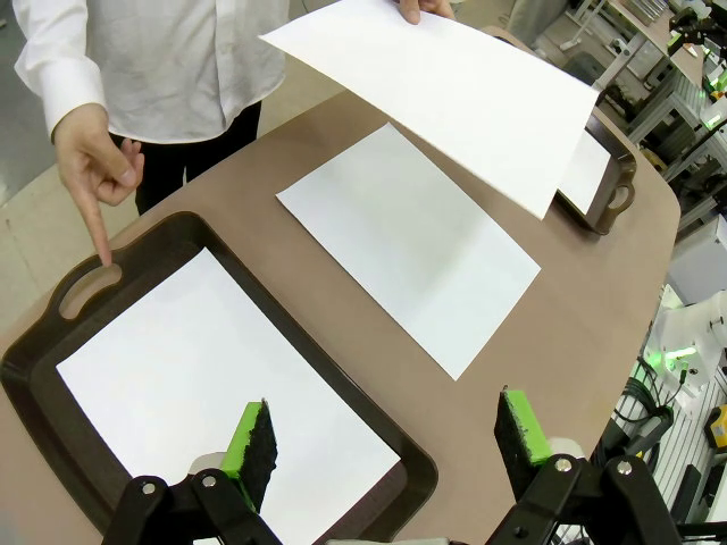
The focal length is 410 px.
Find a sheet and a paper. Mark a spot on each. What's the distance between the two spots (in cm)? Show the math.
Sheet: pixel (493, 107), depth ≈ 33.2 cm
Paper: pixel (415, 241), depth ≈ 49.3 cm
Gap across the image ≈ 12.0 cm
Depth gap = 49.3 - 33.2 = 16.1 cm
Distance = √(gap across the image² + depth gap²) = √(12.0² + 16.1²) = 20.1 cm
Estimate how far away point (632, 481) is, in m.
0.077
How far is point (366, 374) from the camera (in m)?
0.417
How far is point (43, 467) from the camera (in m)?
0.292
